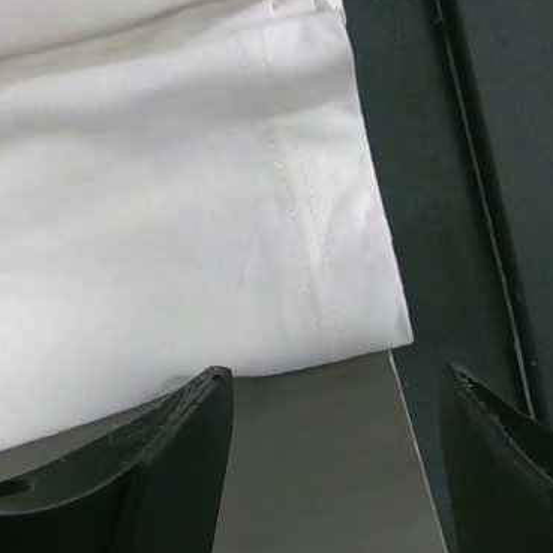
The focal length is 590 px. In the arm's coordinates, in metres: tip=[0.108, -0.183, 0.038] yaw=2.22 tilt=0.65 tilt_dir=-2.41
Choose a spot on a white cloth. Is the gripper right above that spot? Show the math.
White cloth: pixel (84, 224)
Going straight down, the gripper lands at: (340, 350)
Offset right in the picture ~ -0.074 m
Offset up in the picture ~ 0.038 m
Picture right, in the arm's axes = (cos(yaw), sin(yaw)) = (cos(2.22), sin(2.22)) = (-0.605, 0.797)
Picture up, in the arm's axes = (-sin(yaw), cos(yaw)) = (-0.797, -0.605)
Move = offset right * picture right + offset up * picture up = -0.074 * (-0.605, 0.797) + 0.038 * (-0.797, -0.605) = (0.014, -0.082) m
Target = tip + move = (0.108, -0.183) + (0.014, -0.082) = (0.122, -0.265) m
Length of the move = sqrt(0.014**2 + (-0.082)**2) = 0.083 m
Lined up (within 0.02 m)? 0.083 >= 0.02, so no
